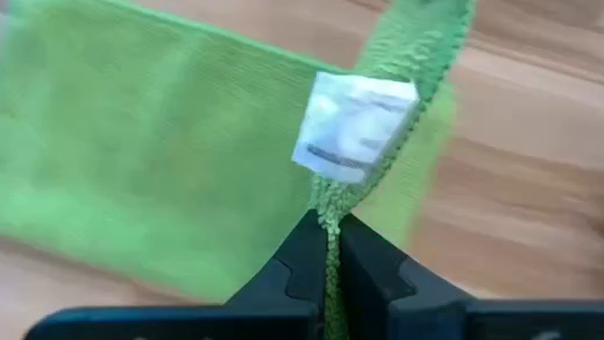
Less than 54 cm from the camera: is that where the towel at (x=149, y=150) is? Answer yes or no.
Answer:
yes
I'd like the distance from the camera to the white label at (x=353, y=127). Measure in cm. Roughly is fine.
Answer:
about 9 cm
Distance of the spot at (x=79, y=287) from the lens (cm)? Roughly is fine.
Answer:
about 23 cm
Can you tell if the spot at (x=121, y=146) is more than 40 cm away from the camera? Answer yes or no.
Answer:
no
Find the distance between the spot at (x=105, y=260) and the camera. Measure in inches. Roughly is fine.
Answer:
about 9 in
